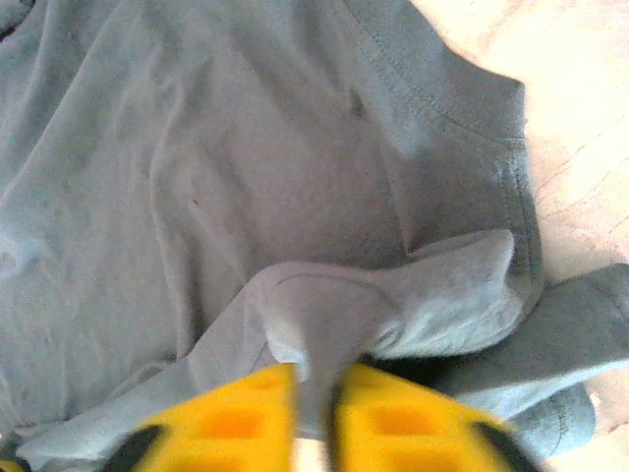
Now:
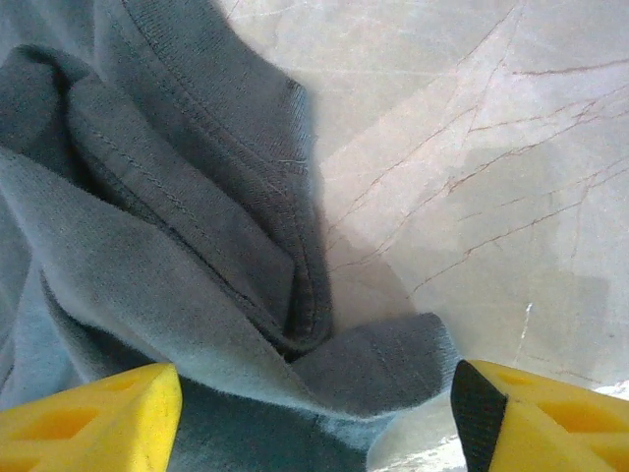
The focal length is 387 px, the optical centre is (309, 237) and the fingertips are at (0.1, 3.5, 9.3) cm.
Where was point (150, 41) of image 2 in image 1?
[389, 61]
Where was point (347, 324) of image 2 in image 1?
[555, 257]
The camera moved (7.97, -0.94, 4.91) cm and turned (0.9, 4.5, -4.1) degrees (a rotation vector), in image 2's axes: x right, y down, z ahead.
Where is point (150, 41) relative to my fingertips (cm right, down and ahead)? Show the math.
In image 1: (389, 61)
Lens distortion: small
Without the rotation = (389, 61) rotated by (-0.9, -4.5, 4.1) degrees = (369, 76)
Disparity in x = 369 - 150 = 219 px
Pixels from centre = 369 - 309 = 60 px
Depth = (focal length * move right - pixels from centre * move ahead) / disparity = (387 * 7.97 - 60 * 4.91) / 219 = (3084.39 - 294.6) / 219 = 2789.79 / 219 = 12.7 cm
Right of the camera = (x - centre x) * depth / focal length = (150 - 309) * 12.7 / 387 = -5.2 cm
Down from the camera = (y - centre y) * depth / focal length = (41 - 237) * 12.7 / 387 = -6.4 cm
Offset = (right, down, depth) - fingertips = (-5.2, -6.4, 12.7) - (0.1, 3.5, 9.3) = (-5.3, -9.9, 3.4) cm
Would the fingertips close on that exact spot? no
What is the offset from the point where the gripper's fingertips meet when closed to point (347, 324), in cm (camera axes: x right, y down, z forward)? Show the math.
In image 1: (555, 257)
Lens distortion: small
Without the rotation = (555, 257) rotated by (-0.9, -4.5, 4.1) degrees = (512, 278)
Disparity in x = 512 - 347 = 165 px
Pixels from centre = 512 - 309 = 203 px
Depth = (focal length * move right - pixels from centre * move ahead) / disparity = (387 * 7.97 - 203 * 4.91) / 165 = (3084.39 - 996.73) / 165 = 2087.66 / 165 = 12.7 cm
Right of the camera = (x - centre x) * depth / focal length = (347 - 309) * 12.7 / 387 = 1.2 cm
Down from the camera = (y - centre y) * depth / focal length = (324 - 237) * 12.7 / 387 = 2.9 cm
Offset = (right, down, depth) - fingertips = (1.2, 2.9, 12.7) - (0.1, 3.5, 9.3) = (1.1, -0.6, 3.4) cm
Would the fingertips close on that exact spot? no
